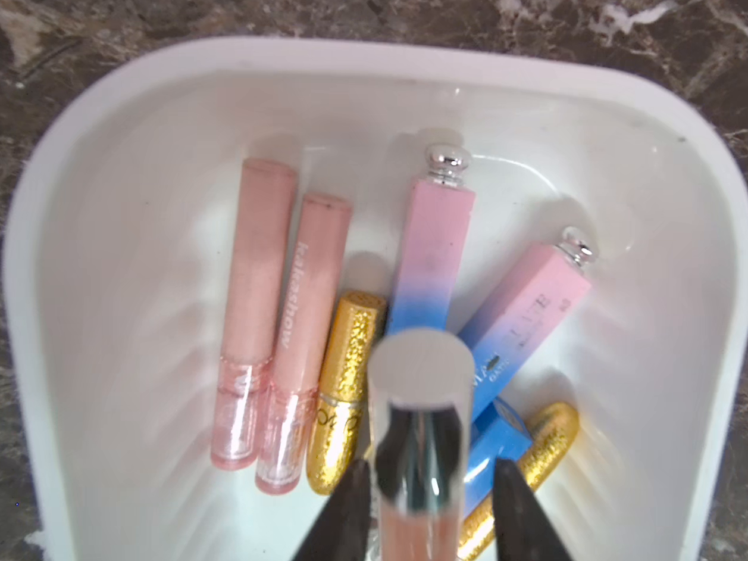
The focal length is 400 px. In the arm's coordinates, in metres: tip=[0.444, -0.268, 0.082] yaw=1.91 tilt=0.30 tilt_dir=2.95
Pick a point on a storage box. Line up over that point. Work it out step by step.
Storage box: pixel (58, 268)
Spot straight below the gripper: (432, 480)
Offset right in the image ≈ -0.076 m
Offset up in the image ≈ 0.050 m
Image right, in the arm's axes = (cos(yaw), sin(yaw)) = (cos(1.91), sin(1.91)) = (-0.333, 0.943)
Image up, in the arm's axes = (-sin(yaw), cos(yaw)) = (-0.943, -0.333)
Move = offset right × image right + offset up × image up = -0.076 × (-0.333, 0.943) + 0.050 × (-0.943, -0.333) = (-0.022, -0.088) m
Target = tip + move = (0.444, -0.268) + (-0.022, -0.088) = (0.422, -0.356) m
Length of the move = √((-0.022)² + (-0.088)²) = 0.091 m
Already lined up (within 0.02 m)? 0.091 ≥ 0.02, so no
